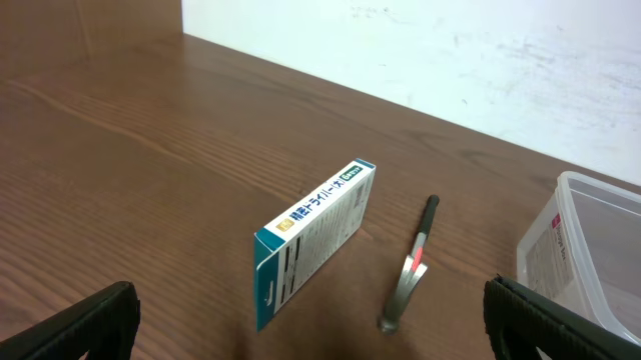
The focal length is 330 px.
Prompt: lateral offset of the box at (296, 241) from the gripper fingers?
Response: 1.7 cm to the left

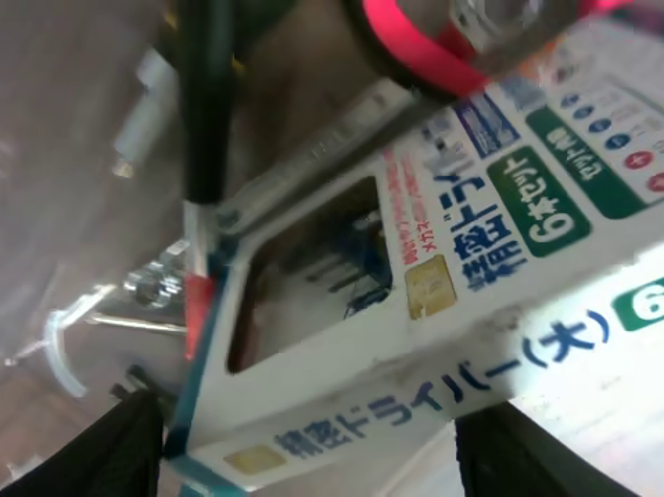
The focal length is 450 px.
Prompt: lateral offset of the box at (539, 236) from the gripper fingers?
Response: 3.5 cm to the right

